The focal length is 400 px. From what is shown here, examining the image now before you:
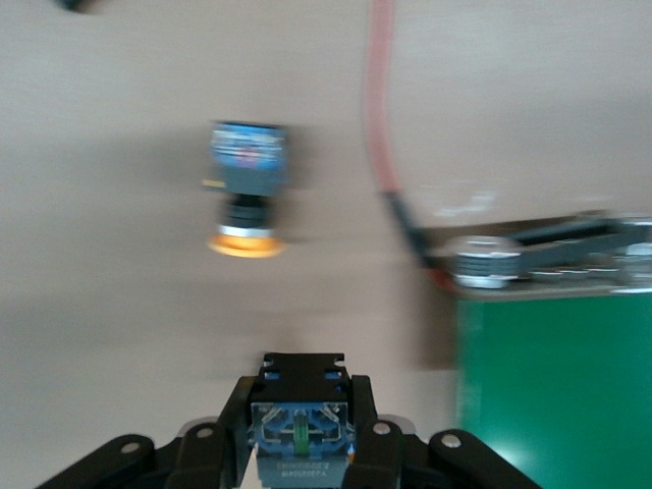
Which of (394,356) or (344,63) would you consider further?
(394,356)

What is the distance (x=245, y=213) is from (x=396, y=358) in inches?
6.38

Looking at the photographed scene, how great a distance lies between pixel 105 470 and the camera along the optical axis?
98 mm

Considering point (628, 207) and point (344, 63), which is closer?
point (344, 63)

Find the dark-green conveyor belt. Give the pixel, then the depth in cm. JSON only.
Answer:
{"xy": [554, 398], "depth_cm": 23.0}

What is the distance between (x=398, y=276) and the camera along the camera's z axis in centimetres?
27.8

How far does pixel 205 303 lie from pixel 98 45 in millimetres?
174

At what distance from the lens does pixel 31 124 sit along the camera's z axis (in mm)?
242

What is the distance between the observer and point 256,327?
0.969 feet

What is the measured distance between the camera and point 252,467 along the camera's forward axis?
0.35 m

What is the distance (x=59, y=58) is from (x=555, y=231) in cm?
30.6

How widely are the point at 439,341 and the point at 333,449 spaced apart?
18.2cm

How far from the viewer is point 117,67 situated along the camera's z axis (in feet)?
0.75

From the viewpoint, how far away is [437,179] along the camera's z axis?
0.829ft

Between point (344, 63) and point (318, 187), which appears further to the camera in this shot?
point (318, 187)

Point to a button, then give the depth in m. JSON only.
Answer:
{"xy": [302, 433], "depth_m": 0.133}

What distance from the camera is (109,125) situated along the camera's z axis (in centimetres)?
24.2

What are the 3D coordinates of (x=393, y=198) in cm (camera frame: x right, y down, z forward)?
(4.2, -3.3, 25.7)

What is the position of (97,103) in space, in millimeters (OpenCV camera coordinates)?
(-141, -88, 237)
